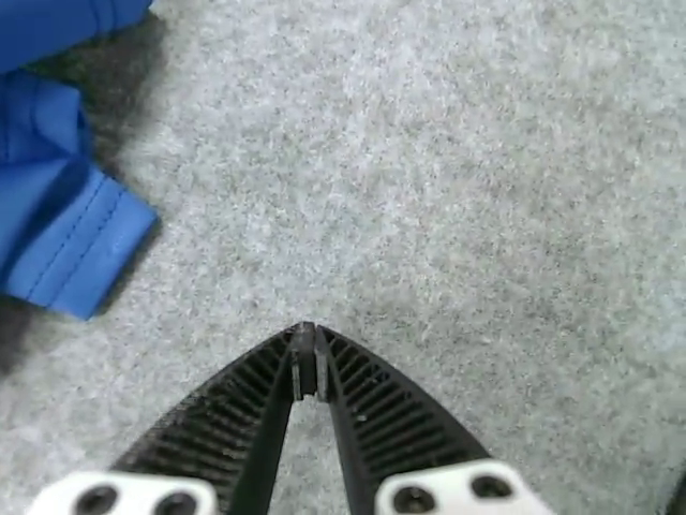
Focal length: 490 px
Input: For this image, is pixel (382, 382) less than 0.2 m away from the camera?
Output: yes
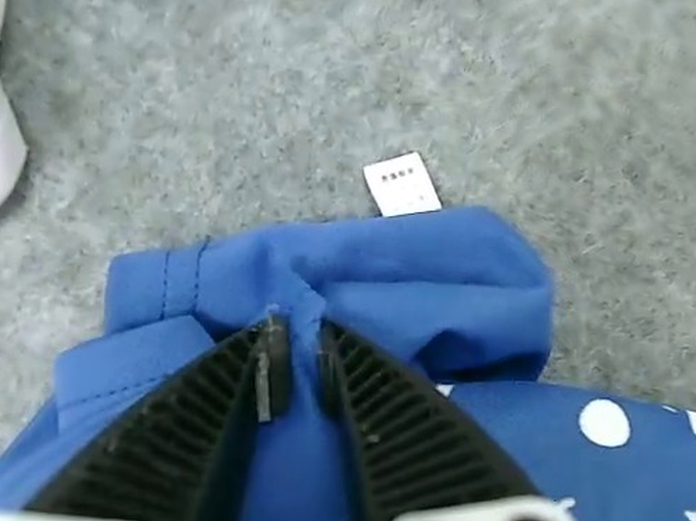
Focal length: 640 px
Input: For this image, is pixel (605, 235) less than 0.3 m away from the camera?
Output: yes
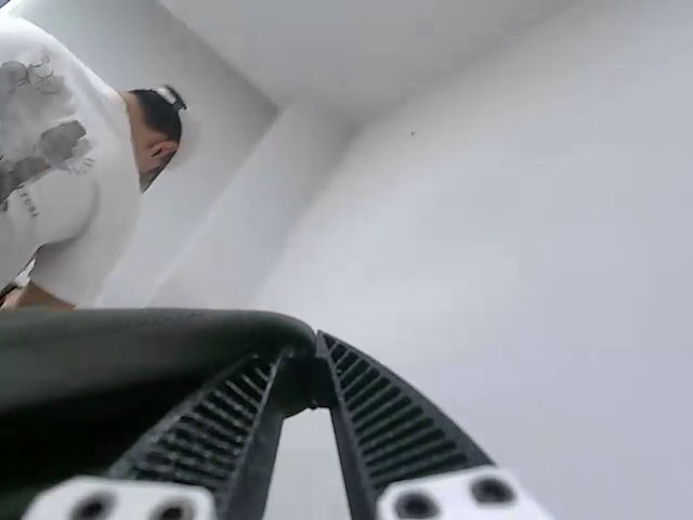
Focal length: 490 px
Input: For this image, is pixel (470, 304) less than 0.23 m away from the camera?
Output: no
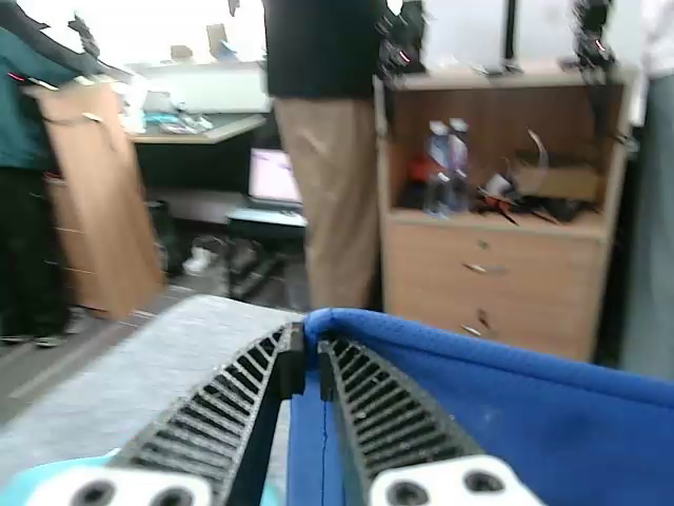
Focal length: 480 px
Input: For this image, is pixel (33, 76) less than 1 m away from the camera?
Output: no
